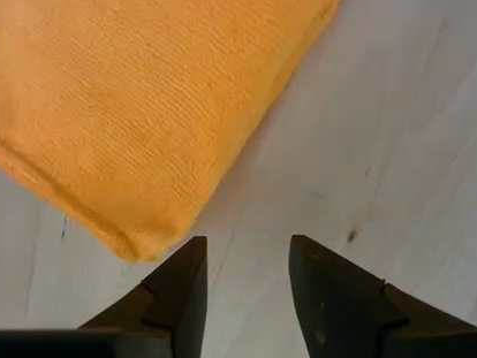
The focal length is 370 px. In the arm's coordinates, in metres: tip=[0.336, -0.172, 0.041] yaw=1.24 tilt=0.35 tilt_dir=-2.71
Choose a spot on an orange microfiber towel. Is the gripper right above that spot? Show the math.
Orange microfiber towel: pixel (105, 82)
Where the gripper would land: (264, 227)
Error right in the image: about -0.065 m
Error up in the image: about 0.060 m
Image right, in the arm's axes = (cos(yaw), sin(yaw)) = (cos(1.24), sin(1.24)) = (0.325, 0.946)
Image up, in the arm's axes = (-sin(yaw), cos(yaw)) = (-0.946, 0.325)
Move = error right * image right + error up * image up = -0.065 * (0.325, 0.946) + 0.060 * (-0.946, 0.325) = (-0.078, -0.042) m
New position = tip + move = (0.336, -0.172) + (-0.078, -0.042) = (0.258, -0.214) m
Length of the move = sqrt((-0.078)^2 + (-0.042)^2) = 0.089 m
Lined up (within 0.02 m)? 0.089 >= 0.02, so no
